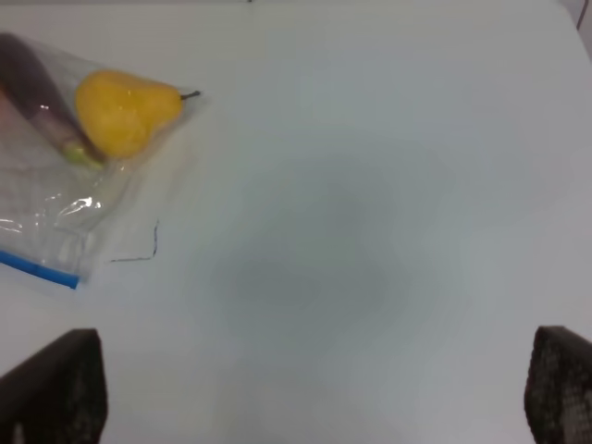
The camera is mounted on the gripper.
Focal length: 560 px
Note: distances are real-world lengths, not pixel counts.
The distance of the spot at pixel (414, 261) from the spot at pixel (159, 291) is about 8.2 in.
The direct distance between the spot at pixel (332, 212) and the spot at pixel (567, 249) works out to 7.6 in.
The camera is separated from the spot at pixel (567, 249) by 17.8 in.
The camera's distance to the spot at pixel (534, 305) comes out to 16.6 in.
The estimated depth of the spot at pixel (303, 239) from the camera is 18.7 in.
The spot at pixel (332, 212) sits 19.4 in from the camera.
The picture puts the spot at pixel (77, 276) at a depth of 18.2 in.
